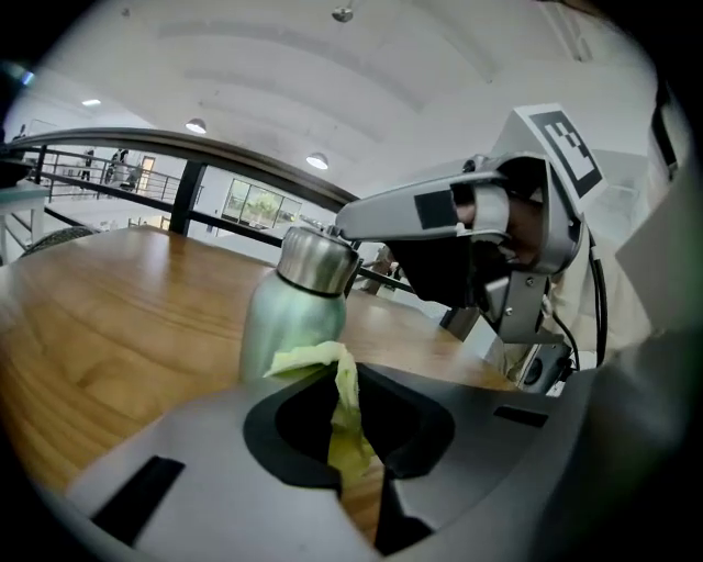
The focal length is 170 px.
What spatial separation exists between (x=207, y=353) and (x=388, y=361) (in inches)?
9.41

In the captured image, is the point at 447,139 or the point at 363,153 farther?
the point at 363,153

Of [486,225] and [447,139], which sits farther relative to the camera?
[447,139]

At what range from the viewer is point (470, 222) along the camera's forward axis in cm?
7.9

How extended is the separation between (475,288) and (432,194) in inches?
3.30

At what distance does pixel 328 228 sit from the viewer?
106 millimetres

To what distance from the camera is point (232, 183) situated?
5.014 meters

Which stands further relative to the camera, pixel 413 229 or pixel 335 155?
pixel 335 155

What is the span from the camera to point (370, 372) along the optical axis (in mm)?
93

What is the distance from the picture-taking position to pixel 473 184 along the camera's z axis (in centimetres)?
7.0

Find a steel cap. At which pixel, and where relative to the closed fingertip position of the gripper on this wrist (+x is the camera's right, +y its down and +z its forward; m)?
(316, 260), offset (-0.027, -0.065, -0.016)

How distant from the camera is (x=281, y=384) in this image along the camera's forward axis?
7.2 centimetres

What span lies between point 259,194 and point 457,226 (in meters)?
7.262

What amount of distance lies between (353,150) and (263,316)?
5093 mm

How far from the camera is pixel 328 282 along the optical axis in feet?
0.328

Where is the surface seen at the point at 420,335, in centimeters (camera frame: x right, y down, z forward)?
(19.4, 15.3, 42.9)

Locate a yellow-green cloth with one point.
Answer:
(310, 361)

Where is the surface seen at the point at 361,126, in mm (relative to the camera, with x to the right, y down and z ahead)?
(254, -3431, 2902)

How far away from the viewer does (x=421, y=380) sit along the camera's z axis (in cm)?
7.8
